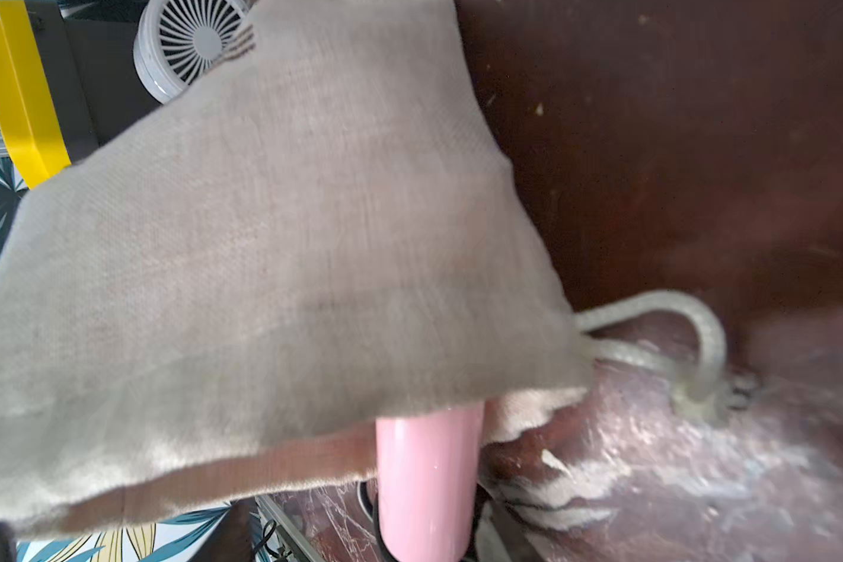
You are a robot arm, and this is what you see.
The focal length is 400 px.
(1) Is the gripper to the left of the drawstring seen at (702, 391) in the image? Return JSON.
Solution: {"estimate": true}
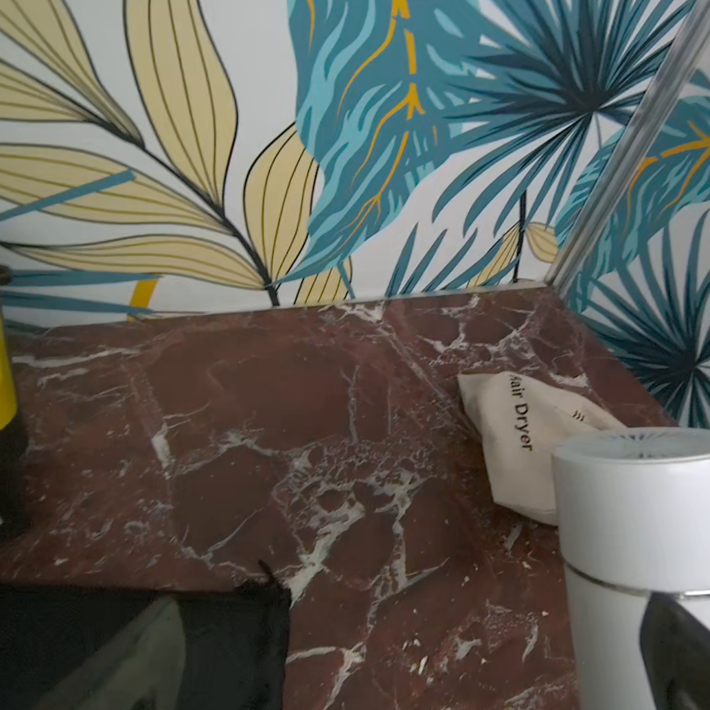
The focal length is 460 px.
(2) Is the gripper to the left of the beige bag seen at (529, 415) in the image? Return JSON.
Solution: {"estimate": true}
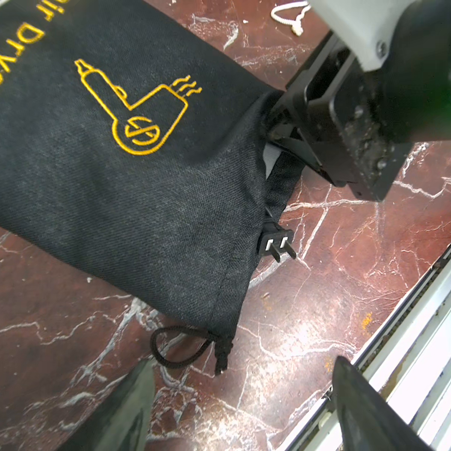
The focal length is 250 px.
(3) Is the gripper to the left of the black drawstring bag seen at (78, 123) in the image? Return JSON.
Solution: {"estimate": false}
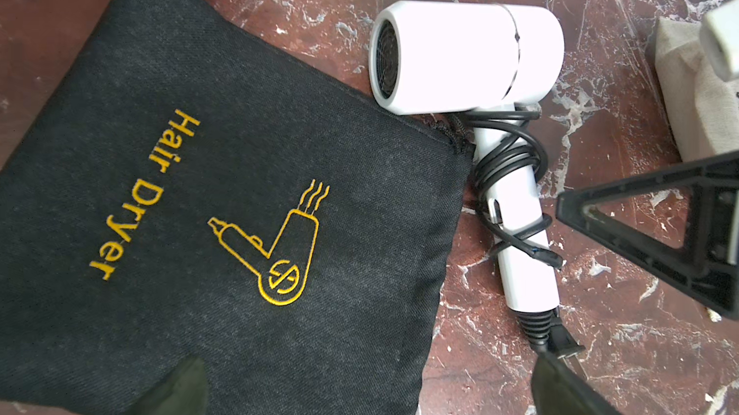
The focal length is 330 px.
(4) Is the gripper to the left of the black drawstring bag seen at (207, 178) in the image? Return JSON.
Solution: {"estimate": false}
